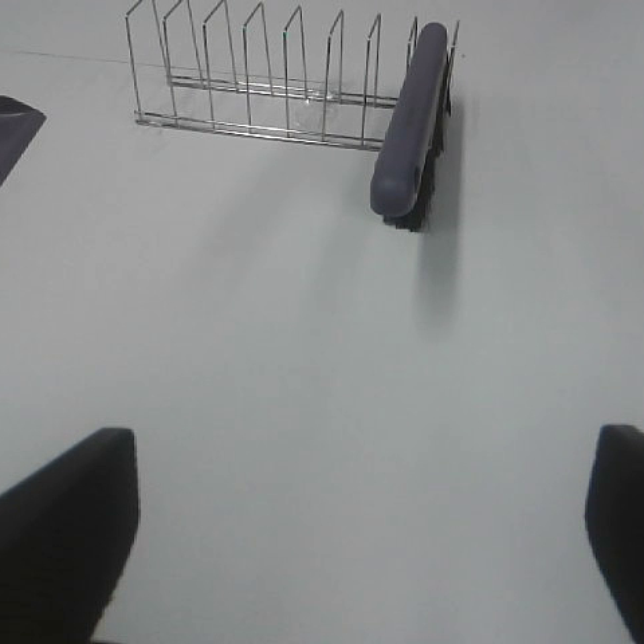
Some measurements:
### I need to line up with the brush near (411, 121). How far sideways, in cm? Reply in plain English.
The side offset from the fingertips to the brush near (411, 121) works out to 3.9 centimetres to the right.

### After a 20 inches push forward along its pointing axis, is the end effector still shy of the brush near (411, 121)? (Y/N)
N

